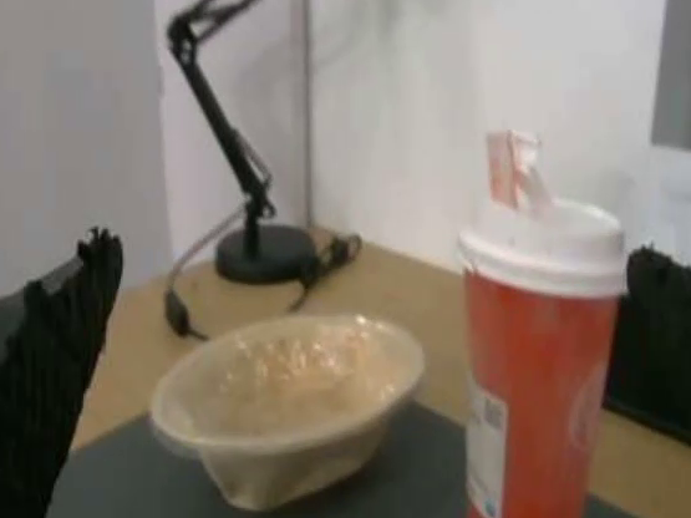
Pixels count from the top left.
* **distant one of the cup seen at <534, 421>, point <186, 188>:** Point <186, 188>
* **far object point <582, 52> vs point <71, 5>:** Point <71, 5>
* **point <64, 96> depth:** 1.095 m
